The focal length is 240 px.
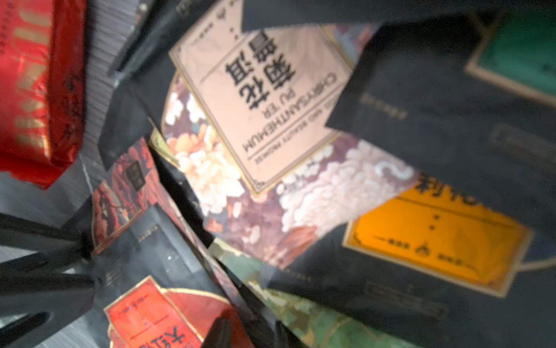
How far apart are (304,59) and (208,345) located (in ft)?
0.277

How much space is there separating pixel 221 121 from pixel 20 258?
0.110 m

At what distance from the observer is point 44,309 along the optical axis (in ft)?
0.252

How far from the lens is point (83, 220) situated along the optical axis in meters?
0.108

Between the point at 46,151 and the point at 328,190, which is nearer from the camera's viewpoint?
the point at 328,190

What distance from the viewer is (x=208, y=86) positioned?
0.238 feet

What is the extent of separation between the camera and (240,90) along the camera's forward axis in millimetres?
70

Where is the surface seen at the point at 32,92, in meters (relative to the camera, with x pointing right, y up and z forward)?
(-0.087, 0.027, 0.081)

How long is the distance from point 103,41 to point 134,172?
0.053m

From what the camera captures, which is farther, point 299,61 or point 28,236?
point 28,236

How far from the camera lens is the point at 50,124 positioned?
0.282ft

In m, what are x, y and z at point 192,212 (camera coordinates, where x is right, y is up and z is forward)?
(-0.034, -0.014, 0.091)

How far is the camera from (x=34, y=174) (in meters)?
0.090

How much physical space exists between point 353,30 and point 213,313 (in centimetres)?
9.9

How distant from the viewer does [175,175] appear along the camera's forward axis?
3.57 inches

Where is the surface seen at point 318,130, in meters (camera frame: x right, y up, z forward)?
(0.010, 0.010, 0.066)

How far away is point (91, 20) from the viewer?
98 millimetres

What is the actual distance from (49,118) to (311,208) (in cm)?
10.0

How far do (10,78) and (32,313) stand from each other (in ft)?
0.248

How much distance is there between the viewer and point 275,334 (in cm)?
8.6
